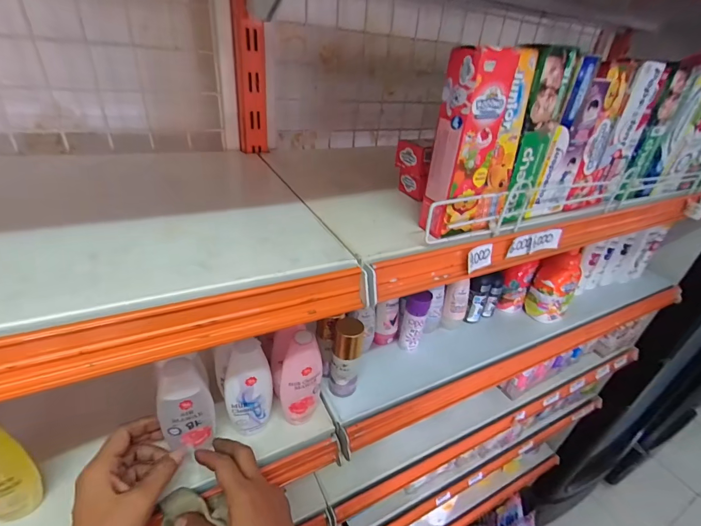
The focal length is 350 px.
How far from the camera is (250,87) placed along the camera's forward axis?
0.498 meters

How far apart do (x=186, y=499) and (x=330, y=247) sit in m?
0.284

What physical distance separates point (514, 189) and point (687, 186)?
411 mm

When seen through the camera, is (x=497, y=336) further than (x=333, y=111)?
No

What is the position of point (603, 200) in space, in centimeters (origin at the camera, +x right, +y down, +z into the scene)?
(33.5, -8.2, 46.4)

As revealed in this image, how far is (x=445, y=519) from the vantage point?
98.0 cm

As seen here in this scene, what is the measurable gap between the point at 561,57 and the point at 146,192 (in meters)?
0.590

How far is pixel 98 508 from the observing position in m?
0.290

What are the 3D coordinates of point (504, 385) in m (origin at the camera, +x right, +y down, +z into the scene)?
(0.329, 0.260, 0.746)

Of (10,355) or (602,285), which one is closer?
(10,355)

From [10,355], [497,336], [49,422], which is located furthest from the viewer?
[497,336]

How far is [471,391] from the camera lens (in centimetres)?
54.8

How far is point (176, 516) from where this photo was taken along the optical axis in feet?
1.079

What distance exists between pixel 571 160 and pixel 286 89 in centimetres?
52.3

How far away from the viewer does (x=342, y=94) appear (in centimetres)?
74.5

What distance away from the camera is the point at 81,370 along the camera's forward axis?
212mm

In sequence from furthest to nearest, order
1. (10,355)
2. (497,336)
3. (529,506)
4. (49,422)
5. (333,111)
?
(529,506)
(333,111)
(497,336)
(49,422)
(10,355)

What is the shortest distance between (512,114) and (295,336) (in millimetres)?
300

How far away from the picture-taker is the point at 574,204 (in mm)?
443

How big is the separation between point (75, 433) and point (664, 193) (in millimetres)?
903

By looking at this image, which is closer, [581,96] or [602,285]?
[581,96]

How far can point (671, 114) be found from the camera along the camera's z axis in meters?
0.456

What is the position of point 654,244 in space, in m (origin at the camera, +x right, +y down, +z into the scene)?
(0.675, -0.042, 0.776)
